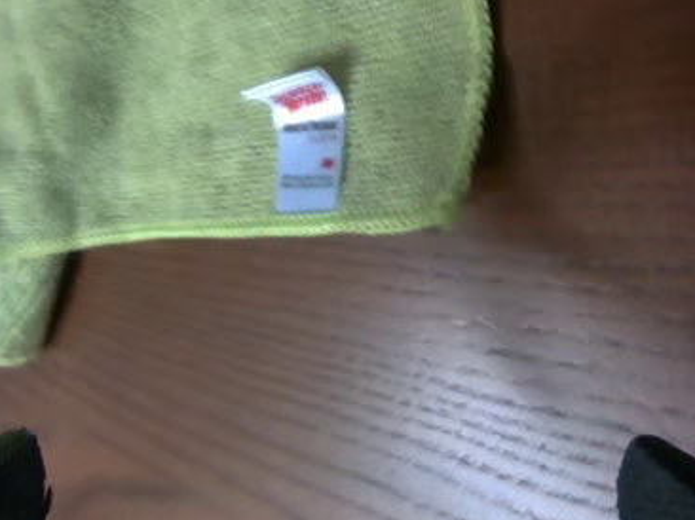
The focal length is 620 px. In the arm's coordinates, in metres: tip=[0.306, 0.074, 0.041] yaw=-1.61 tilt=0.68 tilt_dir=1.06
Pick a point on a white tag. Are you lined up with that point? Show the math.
White tag: pixel (302, 97)
Spot straight below the gripper: (466, 385)
Error right in the image ~ -0.041 m
Error up in the image ~ 0.064 m
Image right, in the arm's axes = (cos(yaw), sin(yaw)) = (cos(-1.61), sin(-1.61)) = (-0.039, -0.999)
Image up, in the arm's axes = (-sin(yaw), cos(yaw)) = (0.999, -0.039)
Move = error right * image right + error up * image up = -0.041 * (-0.039, -0.999) + 0.064 * (0.999, -0.039) = (0.066, 0.038) m
Target = tip + move = (0.306, 0.074) + (0.066, 0.038) = (0.372, 0.112) m
Length of the move = sqrt(0.066**2 + 0.038**2) = 0.076 m
Lined up (within 0.02 m)? 0.076 >= 0.02, so no
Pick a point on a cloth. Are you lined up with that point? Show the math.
Cloth: pixel (75, 137)
Spot straight below the gripper: (466, 385)
Error right in the image ~ -0.134 m
Error up in the image ~ 0.057 m
Image right, in the arm's axes = (cos(yaw), sin(yaw)) = (cos(-1.61), sin(-1.61)) = (-0.039, -0.999)
Image up, in the arm's axes = (-sin(yaw), cos(yaw)) = (0.999, -0.039)
Move = error right * image right + error up * image up = -0.134 * (-0.039, -0.999) + 0.057 * (0.999, -0.039) = (0.062, 0.132) m
Target = tip + move = (0.306, 0.074) + (0.062, 0.132) = (0.368, 0.206) m
Length of the move = sqrt(0.062**2 + 0.132**2) = 0.146 m
Lined up (within 0.02 m)? 0.146 >= 0.02, so no
